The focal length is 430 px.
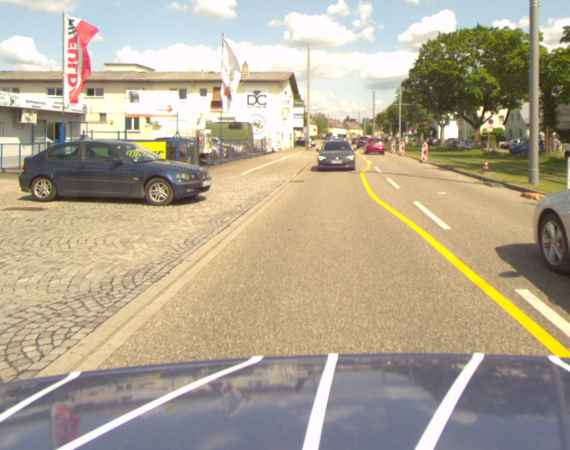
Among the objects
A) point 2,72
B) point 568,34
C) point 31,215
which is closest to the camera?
point 31,215

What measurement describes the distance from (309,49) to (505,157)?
2524 cm

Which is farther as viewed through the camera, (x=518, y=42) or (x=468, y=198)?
(x=518, y=42)

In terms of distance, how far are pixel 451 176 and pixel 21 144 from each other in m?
20.4

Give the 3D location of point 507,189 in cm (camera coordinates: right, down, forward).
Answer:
(725, -110, 1325)

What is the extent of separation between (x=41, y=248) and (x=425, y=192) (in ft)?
31.5

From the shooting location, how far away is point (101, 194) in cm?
986

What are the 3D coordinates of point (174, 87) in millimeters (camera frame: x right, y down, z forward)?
(-11157, -14236, 43933)

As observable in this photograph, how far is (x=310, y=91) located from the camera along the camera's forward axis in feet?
156

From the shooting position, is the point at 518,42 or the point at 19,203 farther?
the point at 518,42

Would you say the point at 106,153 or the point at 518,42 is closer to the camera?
the point at 106,153

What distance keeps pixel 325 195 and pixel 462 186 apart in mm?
5405

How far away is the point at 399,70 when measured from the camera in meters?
41.7

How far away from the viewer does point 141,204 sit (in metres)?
9.78

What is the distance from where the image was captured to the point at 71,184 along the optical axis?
9.94 meters

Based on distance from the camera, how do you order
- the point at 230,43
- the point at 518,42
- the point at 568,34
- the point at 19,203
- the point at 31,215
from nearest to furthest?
the point at 31,215, the point at 19,203, the point at 230,43, the point at 568,34, the point at 518,42

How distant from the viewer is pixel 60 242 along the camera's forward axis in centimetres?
727

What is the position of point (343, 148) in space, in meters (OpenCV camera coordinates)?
(3.13, -3.98, 21.81)

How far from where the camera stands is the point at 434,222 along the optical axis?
8164mm

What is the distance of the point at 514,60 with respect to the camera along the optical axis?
88.6 ft

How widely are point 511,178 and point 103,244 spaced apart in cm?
1484

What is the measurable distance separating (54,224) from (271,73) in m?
40.9

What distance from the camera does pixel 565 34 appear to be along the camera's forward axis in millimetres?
25762
